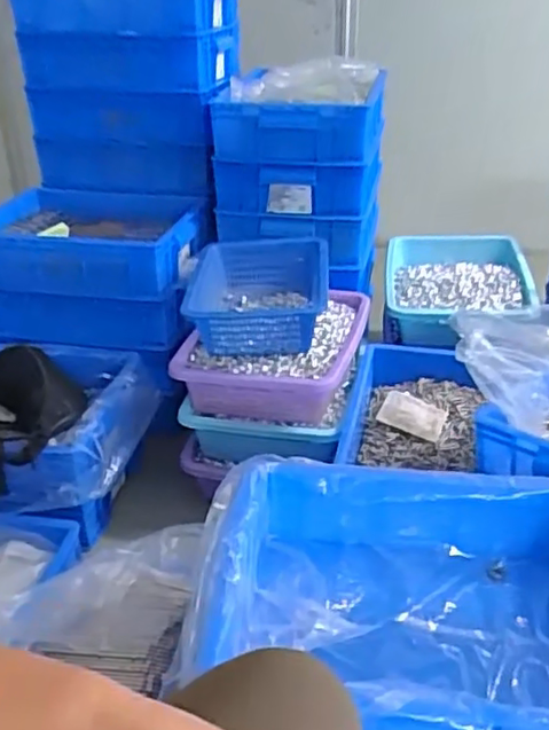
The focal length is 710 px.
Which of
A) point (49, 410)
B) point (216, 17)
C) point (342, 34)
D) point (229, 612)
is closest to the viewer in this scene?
point (229, 612)

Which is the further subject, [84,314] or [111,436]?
[84,314]

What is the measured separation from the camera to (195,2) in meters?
1.46

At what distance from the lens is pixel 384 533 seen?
2.794ft

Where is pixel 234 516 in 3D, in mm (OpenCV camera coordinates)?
(-44, 166, 773)

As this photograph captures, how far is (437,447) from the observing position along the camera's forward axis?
1.20 metres

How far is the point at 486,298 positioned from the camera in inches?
54.80

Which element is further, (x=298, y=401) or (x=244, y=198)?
(x=244, y=198)

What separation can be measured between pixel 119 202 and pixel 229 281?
394 mm

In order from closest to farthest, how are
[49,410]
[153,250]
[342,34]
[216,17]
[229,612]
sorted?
[229,612]
[49,410]
[153,250]
[216,17]
[342,34]

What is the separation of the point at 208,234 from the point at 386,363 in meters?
0.46

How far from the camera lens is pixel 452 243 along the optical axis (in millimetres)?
1552

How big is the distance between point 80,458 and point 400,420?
53.8 cm

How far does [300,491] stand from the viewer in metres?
0.84

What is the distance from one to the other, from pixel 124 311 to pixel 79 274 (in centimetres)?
11.1

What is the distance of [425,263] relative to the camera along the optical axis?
157.7cm

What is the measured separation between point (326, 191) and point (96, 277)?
46.9cm

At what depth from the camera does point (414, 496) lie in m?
0.82

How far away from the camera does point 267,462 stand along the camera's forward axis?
84.3 cm

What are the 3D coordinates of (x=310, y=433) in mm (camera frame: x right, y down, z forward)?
(59, 114, 1166)

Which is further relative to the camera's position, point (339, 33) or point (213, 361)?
point (339, 33)

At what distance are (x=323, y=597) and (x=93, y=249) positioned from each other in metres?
0.83

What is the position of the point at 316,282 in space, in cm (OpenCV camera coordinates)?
(8.2, -15.9, 135.7)
